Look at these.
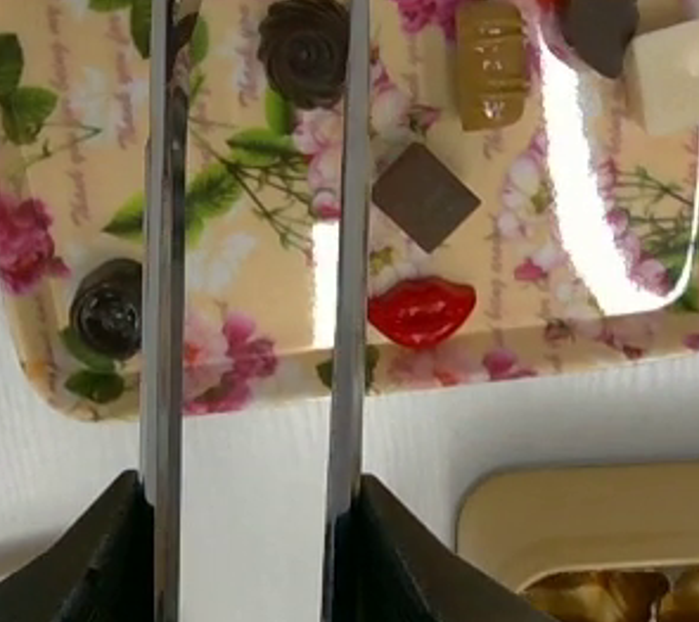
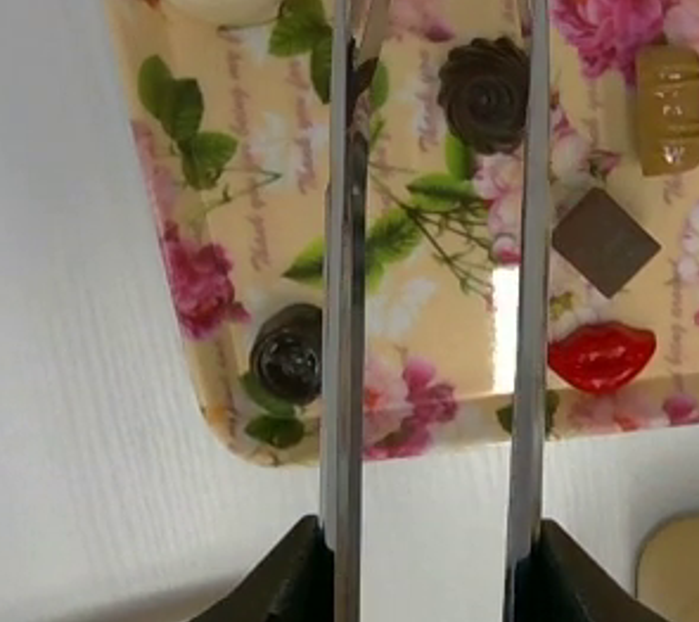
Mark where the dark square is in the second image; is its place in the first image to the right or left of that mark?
left
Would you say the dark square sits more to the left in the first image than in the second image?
yes
